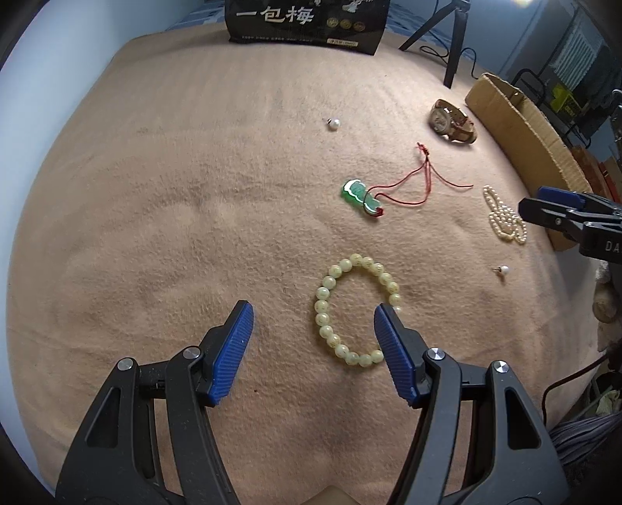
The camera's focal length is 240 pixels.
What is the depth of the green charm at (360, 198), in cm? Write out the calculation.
True size ≈ 3.1 cm
Endpoints: (346, 182), (375, 215)
Apparent size = sqrt((375 - 346)^2 + (215 - 182)^2) = 44 px
Distance = focal length * true size / apparent size = 240 * 3.1 / 44 = 16.9 cm
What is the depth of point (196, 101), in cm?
18.7
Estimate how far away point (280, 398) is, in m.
0.112
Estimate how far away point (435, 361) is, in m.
0.069
